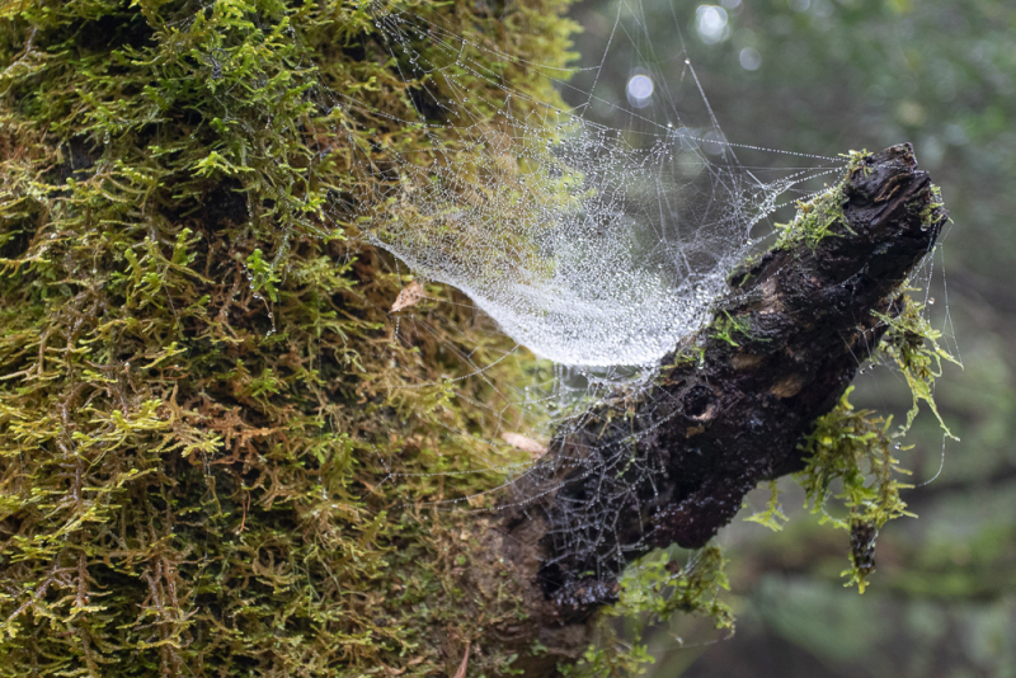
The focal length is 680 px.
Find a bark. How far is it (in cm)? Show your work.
Location: (715, 408)
Endpoints: (498, 640), (929, 179)
Apparent size = √((929 − 498)² + (640 − 179)²) = 631 px
Real size ≈ 19.0 cm
Depth = focal length × real size ÷ apparent size = 680 × 19.0 ÷ 631 = 20.5 cm
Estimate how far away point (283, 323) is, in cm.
20.9
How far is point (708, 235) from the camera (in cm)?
27.8
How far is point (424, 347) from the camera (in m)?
0.247
